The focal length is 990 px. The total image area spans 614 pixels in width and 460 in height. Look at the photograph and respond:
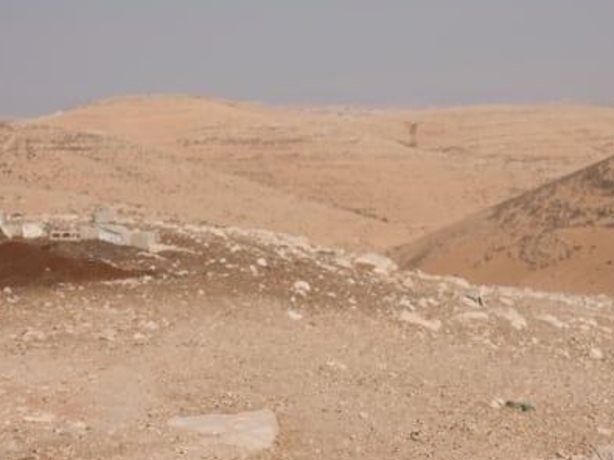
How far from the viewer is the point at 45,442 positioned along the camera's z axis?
21.1ft

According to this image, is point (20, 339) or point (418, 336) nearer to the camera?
point (20, 339)

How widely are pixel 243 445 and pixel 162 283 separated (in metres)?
4.31

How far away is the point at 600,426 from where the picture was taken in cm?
765

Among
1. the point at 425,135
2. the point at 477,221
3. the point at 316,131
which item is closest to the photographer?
the point at 477,221

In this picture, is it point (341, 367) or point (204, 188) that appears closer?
point (341, 367)

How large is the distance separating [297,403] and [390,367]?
155cm

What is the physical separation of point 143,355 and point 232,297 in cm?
211

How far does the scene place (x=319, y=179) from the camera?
1577 inches

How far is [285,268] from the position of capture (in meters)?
11.9

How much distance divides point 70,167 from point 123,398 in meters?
25.1

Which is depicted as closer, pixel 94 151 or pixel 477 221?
pixel 477 221

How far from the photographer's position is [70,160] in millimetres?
32325

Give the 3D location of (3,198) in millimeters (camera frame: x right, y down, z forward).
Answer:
(-7347, -769, 23813)

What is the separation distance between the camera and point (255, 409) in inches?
286

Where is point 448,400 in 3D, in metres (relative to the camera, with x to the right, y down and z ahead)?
(1.12, 1.35, 8.03)

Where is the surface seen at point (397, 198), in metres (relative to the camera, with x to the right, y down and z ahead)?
(3.38, -1.21, 37.48)

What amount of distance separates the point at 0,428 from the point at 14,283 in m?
3.78

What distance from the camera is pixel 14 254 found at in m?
10.9

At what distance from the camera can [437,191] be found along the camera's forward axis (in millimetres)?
38744

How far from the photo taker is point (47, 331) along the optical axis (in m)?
8.80

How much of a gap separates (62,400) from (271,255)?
560cm

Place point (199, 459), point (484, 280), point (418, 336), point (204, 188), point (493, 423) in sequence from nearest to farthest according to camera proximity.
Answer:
point (199, 459) → point (493, 423) → point (418, 336) → point (484, 280) → point (204, 188)
